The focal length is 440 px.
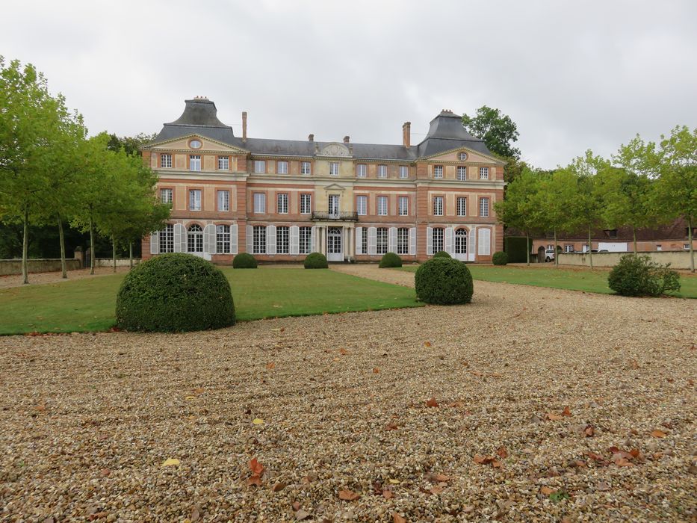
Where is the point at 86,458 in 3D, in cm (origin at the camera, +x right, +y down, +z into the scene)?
(-158, 118, 265)

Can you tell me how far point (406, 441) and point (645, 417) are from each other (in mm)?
1898

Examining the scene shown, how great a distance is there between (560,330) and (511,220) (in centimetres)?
2945

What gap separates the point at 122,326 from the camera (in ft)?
22.5

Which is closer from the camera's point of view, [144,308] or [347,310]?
[144,308]

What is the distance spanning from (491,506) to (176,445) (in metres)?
1.92

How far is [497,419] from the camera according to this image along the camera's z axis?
325cm

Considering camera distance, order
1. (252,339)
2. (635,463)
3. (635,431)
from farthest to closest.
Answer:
(252,339), (635,431), (635,463)

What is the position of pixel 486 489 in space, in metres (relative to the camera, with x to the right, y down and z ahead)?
(0.73, 1.19, 2.31)

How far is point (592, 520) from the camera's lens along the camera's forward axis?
2066 millimetres

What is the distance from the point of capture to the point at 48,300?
10.6 m

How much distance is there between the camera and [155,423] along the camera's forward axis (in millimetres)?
3207

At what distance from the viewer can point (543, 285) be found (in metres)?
15.5

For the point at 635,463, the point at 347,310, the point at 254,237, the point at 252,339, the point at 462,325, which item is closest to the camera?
the point at 635,463

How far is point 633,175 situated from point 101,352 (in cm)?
2664

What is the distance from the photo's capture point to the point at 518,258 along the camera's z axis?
1644 inches

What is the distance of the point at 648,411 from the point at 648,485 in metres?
1.30

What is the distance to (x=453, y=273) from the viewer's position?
10.2 m

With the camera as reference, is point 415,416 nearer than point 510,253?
Yes

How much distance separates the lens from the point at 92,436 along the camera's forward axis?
2.97 m

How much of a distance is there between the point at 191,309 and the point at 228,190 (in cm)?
2989

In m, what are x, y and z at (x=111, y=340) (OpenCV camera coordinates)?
(-3.32, 1.11, 6.19)

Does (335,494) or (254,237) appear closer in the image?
(335,494)
